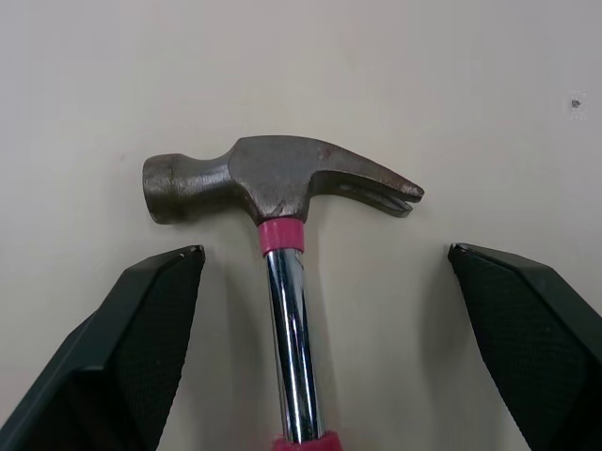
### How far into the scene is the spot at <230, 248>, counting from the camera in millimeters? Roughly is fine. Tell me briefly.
It's roughly 113 millimetres from the lens.

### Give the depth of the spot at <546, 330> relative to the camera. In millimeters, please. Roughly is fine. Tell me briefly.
Its depth is about 64 millimetres.

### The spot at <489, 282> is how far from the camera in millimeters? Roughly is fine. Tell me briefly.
About 82 millimetres from the camera.

